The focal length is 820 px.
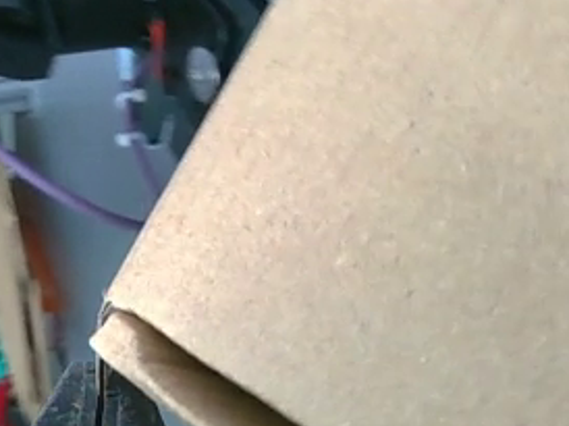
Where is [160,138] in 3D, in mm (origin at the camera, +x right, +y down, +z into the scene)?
(-79, -47, 517)

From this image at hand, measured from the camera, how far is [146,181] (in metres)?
0.553

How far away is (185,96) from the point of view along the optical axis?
464mm

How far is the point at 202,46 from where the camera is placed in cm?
43.3

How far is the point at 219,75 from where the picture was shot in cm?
42.4

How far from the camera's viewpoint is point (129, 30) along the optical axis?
465 millimetres

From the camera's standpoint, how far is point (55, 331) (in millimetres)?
858

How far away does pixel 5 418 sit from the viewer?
2059mm

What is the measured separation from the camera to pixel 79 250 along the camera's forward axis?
2.435 feet

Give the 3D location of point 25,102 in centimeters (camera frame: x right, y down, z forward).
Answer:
(-26.4, -11.4, 81.4)

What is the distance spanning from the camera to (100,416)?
0.107 metres
